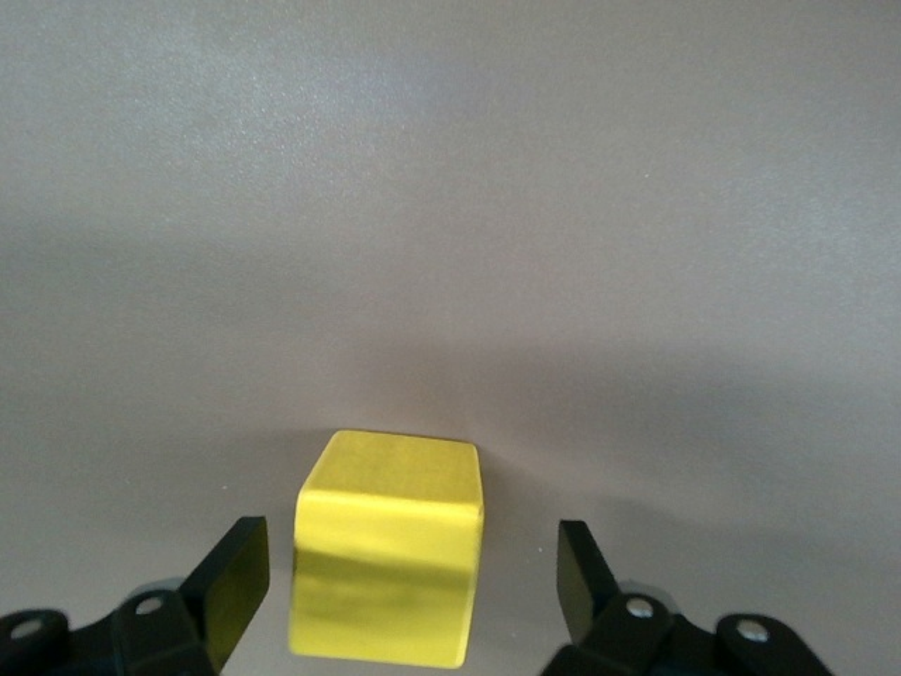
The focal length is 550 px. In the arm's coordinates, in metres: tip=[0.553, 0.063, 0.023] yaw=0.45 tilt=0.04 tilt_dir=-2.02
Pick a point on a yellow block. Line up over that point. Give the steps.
Yellow block: at (387, 564)
Going straight down, the gripper lands at: (418, 538)
Error right in the image: about -0.005 m
Error up in the image: about 0.005 m, ignoring height (the point only appears below the landing spot because of the viewpoint)
Image right, in the arm's axes = (cos(yaw), sin(yaw)) = (cos(0.45), sin(0.45)) = (0.900, 0.435)
Image up, in the arm's axes = (-sin(yaw), cos(yaw)) = (-0.435, 0.900)
Move = error right * image right + error up * image up = -0.005 * (0.900, 0.435) + 0.005 * (-0.435, 0.900) = (-0.007, 0.002) m
Goal = tip + move = (0.553, 0.063) + (-0.007, 0.002) = (0.546, 0.065) m
Distance to move = sqrt((-0.007)^2 + 0.002^2) = 0.007 m
Lined up to begin with (within 0.02 m)? 0.007 < 0.02, so yes
